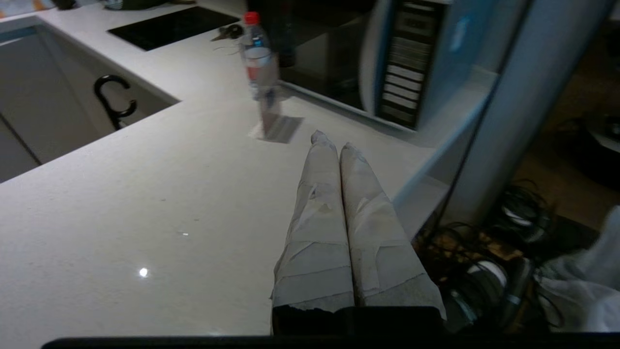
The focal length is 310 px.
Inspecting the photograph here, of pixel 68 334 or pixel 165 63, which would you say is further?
pixel 165 63

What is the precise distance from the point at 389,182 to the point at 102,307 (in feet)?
1.565

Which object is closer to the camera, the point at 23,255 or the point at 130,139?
the point at 23,255

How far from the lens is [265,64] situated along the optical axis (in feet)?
1.951

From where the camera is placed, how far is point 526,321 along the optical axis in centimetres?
89.5

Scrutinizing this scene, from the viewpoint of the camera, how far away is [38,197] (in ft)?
1.682

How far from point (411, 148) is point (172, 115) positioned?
1.755ft

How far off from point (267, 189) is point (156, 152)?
24.4 centimetres

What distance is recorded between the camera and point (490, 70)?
827mm

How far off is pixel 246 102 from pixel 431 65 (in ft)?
1.399

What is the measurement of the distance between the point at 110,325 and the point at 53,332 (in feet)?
0.207

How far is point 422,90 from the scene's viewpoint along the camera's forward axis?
57.4 centimetres

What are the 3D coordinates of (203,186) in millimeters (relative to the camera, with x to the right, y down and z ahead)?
(-194, 19, 551)

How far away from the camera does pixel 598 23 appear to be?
67.0 centimetres

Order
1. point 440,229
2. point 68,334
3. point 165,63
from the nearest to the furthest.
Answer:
point 68,334, point 165,63, point 440,229

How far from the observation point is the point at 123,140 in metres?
0.630

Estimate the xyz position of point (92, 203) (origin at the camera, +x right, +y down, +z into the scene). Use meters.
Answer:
(-0.365, 0.046, 0.509)

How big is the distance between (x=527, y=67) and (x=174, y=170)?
858mm

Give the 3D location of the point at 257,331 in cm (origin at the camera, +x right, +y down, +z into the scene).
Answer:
(-6.8, 19.4, 38.5)

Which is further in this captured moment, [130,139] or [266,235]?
[130,139]

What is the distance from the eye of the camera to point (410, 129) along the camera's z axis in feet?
2.090

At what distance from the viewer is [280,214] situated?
0.516 metres

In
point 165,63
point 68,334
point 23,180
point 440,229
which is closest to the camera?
point 68,334
